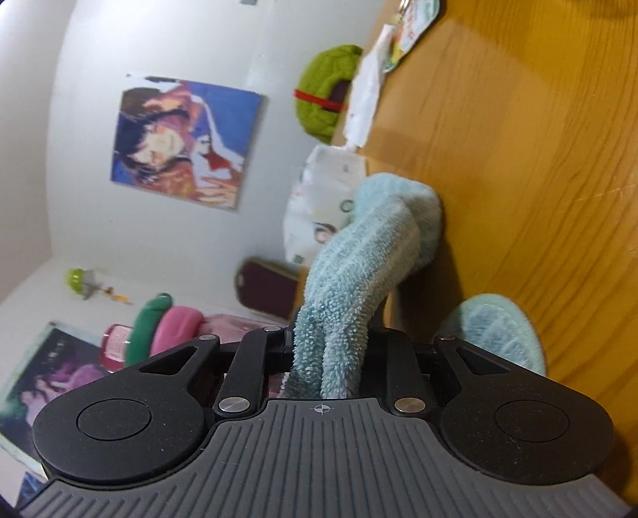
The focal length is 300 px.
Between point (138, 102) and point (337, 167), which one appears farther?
point (138, 102)

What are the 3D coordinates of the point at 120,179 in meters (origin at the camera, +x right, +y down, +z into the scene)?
(-1.311, -0.456, 1.526)

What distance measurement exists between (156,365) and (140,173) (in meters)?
1.89

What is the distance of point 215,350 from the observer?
8.2 centimetres

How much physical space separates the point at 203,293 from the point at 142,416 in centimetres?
207.1

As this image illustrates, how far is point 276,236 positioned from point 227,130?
2.284ft

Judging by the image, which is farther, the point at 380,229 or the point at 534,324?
the point at 380,229

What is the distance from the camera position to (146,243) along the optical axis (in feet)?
5.67

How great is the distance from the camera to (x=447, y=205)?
0.17 m

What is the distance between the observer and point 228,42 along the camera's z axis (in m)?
1.26

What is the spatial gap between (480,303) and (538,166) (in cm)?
6.6

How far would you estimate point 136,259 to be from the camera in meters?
1.77

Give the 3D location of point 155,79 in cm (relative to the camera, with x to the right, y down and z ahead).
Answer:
(-98.6, -99.4, 129.0)

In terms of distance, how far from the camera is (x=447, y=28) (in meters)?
0.20

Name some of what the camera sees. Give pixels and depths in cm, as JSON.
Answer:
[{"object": "bottle", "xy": [159, 331], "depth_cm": 13.3}, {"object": "light blue towel", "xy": [358, 271], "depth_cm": 10.7}]

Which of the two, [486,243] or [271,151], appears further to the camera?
[271,151]

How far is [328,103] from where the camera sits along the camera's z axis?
1280 mm

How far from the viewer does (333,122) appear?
4.361ft
